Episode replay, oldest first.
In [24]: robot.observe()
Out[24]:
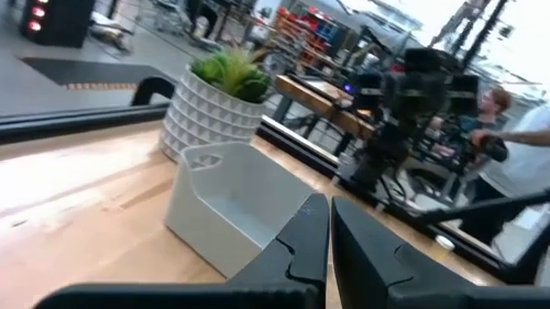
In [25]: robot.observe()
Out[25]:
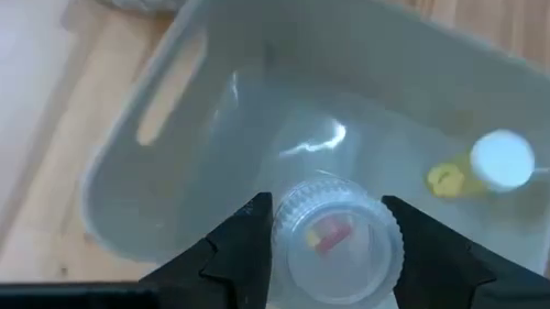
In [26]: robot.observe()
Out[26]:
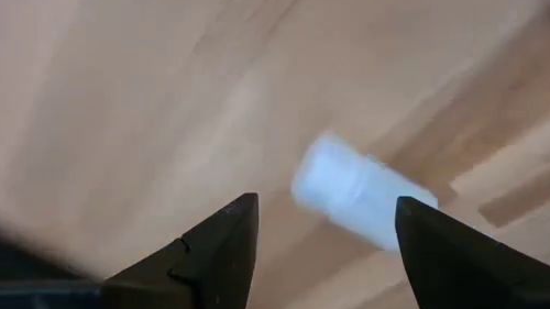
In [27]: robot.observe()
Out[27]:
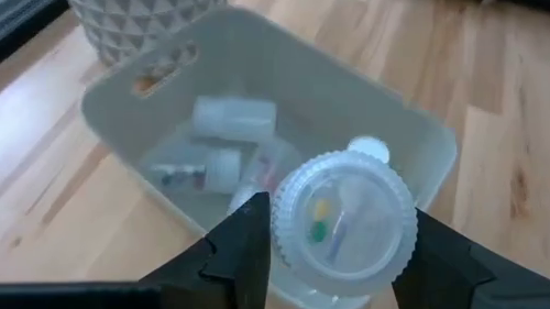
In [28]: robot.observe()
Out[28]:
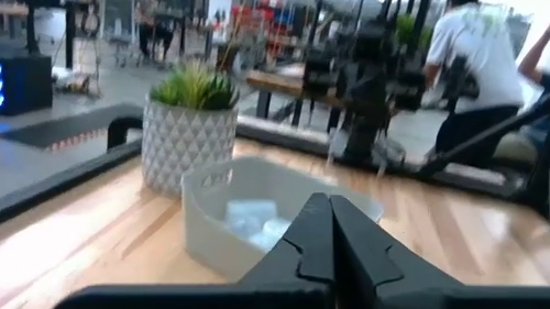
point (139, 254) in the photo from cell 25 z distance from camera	5.9 inches.
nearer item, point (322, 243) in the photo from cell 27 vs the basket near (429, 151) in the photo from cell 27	Point (322, 243) in the photo from cell 27.
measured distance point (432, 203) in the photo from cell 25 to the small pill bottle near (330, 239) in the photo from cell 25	5.9 inches.
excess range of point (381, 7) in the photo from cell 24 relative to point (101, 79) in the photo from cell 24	39.5 inches.
